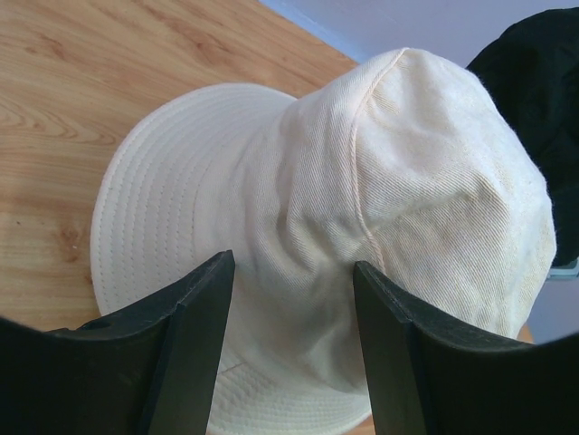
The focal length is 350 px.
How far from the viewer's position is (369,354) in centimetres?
11.4

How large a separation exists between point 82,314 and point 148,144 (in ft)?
0.45

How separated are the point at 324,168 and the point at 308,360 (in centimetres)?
8.8

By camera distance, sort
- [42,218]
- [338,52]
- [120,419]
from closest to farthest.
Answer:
[120,419]
[42,218]
[338,52]

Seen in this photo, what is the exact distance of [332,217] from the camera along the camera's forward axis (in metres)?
0.13

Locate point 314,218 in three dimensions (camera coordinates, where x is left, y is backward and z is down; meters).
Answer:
(-0.007, -0.129, -0.001)

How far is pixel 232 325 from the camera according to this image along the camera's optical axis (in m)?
0.16

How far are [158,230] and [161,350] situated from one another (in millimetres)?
113

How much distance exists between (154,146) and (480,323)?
0.595ft

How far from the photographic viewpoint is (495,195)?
0.13 metres

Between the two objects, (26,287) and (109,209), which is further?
(26,287)

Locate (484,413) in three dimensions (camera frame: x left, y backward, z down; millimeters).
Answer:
(-29, -53, 29)

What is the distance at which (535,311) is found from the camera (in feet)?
2.37

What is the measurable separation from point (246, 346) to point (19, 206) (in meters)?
0.20

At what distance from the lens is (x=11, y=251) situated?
0.773 ft

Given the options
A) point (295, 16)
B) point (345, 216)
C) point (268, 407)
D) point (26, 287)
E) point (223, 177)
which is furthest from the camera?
point (295, 16)

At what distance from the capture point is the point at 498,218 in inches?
5.06

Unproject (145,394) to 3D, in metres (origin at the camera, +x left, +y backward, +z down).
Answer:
(0.028, -0.066, 0.033)

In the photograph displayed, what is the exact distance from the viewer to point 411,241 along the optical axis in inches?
5.03

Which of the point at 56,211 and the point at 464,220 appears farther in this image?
the point at 56,211

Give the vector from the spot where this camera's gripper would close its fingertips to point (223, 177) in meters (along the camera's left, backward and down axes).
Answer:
(0.034, -0.022, -0.040)

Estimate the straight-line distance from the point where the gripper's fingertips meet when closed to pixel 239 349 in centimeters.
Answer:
5.4

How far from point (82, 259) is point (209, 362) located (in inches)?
7.75

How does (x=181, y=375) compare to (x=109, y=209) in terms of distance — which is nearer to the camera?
(x=181, y=375)

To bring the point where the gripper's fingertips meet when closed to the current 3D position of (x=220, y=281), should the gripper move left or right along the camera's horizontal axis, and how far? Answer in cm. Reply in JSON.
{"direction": "left", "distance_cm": 2.5}

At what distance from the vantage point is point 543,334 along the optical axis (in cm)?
70.6

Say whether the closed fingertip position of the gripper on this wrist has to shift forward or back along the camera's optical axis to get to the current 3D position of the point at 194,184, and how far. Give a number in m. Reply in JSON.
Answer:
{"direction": "forward", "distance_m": 0.029}
